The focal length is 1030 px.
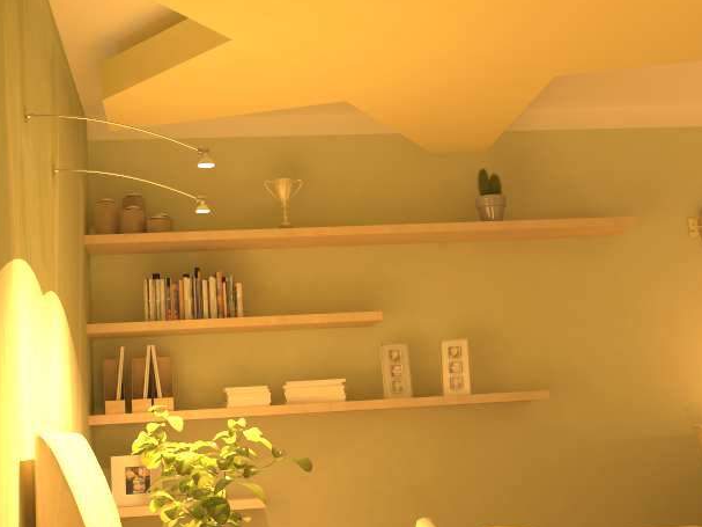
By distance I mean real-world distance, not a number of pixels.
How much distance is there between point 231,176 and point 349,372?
1111 mm

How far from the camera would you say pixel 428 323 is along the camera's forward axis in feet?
16.5

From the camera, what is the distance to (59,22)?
3.76 m

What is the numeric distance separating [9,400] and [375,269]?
9.08ft

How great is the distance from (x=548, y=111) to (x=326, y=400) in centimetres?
191

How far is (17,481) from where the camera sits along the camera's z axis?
2.52 m

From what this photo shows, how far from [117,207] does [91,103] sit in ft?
1.63

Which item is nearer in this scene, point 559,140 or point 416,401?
point 416,401

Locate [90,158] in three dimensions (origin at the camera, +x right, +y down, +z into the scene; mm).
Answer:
(-1255, -508, 4903)

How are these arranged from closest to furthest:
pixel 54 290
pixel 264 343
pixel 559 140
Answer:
pixel 54 290 → pixel 264 343 → pixel 559 140

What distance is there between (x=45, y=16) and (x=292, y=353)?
6.77ft

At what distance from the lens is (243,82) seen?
383 centimetres

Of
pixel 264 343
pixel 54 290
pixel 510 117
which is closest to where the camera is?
pixel 54 290

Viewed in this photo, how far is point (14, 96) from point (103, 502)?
1294mm

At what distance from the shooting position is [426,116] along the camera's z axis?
441 centimetres

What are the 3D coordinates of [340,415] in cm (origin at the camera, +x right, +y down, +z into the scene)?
(-5, 72, 489)

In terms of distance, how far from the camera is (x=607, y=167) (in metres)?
5.31

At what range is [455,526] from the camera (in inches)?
192

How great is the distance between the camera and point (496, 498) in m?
4.94

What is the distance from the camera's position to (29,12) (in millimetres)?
3072

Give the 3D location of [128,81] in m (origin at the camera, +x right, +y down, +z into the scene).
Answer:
(-0.83, -0.68, 3.80)

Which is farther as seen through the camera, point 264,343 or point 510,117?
point 264,343

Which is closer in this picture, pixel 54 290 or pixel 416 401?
pixel 54 290
